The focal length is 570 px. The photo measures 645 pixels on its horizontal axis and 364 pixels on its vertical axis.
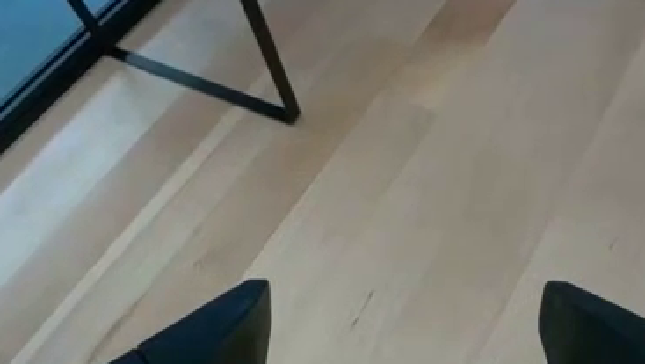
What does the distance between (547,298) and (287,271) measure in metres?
0.241

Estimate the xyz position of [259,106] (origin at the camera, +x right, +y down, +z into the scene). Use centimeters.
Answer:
(-4.5, -5.4, 41.5)

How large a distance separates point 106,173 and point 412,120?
0.718ft

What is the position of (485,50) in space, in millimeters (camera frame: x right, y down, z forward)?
(115, -92, 398)

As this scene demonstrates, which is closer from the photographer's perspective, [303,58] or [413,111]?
[413,111]

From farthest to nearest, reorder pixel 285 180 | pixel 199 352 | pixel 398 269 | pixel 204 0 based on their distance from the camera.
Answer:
pixel 204 0 → pixel 285 180 → pixel 398 269 → pixel 199 352

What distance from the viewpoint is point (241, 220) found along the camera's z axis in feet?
1.183

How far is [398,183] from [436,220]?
3.6 cm

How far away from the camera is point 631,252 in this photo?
0.946 ft

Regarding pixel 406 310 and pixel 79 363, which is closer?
pixel 406 310

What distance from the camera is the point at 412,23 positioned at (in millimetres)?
431

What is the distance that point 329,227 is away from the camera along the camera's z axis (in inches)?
13.48

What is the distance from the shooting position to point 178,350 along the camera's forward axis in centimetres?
7.7

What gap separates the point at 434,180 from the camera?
34.4 centimetres

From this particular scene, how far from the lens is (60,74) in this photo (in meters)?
0.475

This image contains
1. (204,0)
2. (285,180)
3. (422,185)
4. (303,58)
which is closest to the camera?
(422,185)

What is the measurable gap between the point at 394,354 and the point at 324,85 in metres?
0.206

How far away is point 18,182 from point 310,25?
24.8cm

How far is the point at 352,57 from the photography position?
1.392 ft

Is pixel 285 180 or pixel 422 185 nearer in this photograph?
pixel 422 185

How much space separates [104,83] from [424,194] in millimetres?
284

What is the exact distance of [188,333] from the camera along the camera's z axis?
8.3 centimetres

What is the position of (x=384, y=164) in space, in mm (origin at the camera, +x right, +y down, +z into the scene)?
(39, -11, 360)
